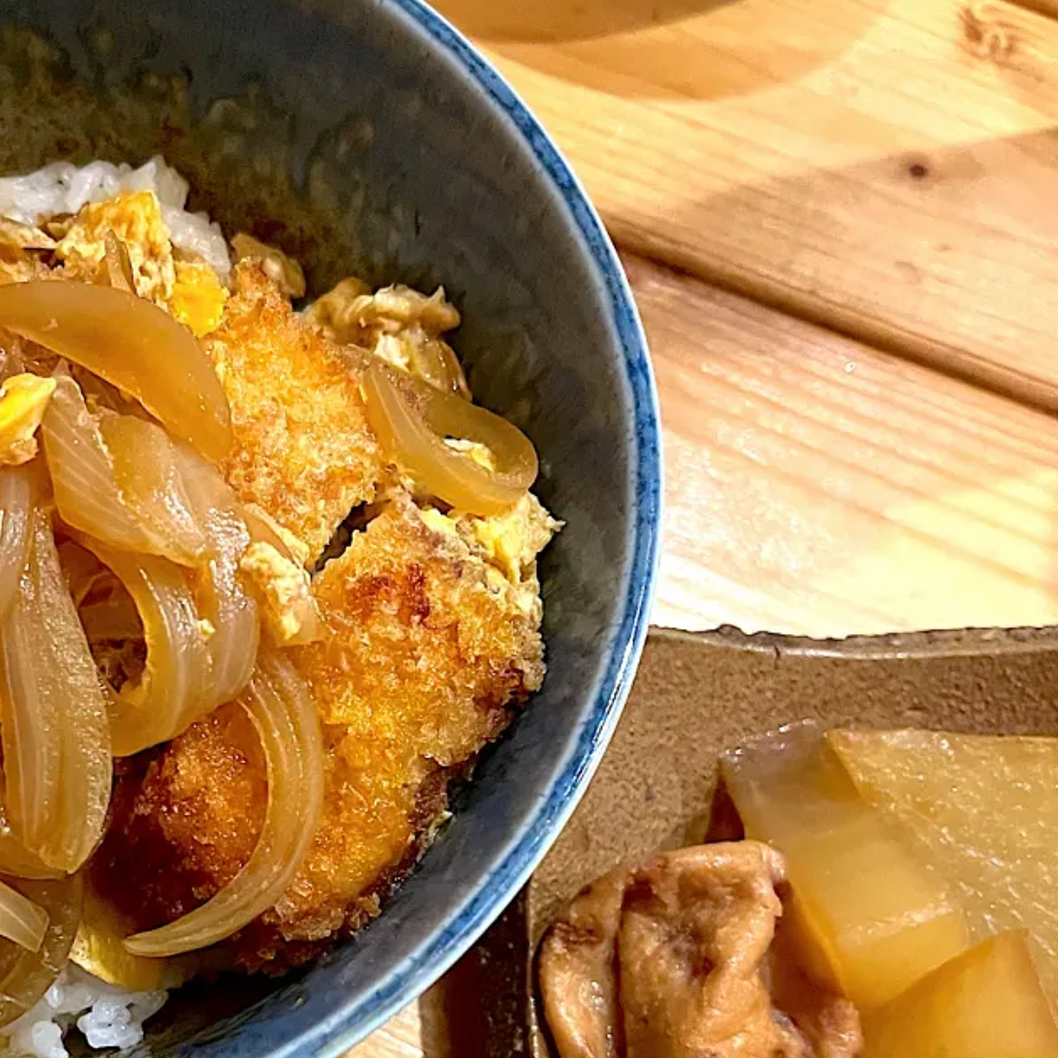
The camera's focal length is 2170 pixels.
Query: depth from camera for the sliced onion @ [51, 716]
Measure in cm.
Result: 27.3
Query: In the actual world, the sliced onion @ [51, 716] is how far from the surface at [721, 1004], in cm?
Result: 11.4
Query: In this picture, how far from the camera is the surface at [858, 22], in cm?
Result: 40.4
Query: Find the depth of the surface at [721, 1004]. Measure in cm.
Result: 32.0
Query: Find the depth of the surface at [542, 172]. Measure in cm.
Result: 29.2
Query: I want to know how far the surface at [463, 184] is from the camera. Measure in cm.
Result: 30.5
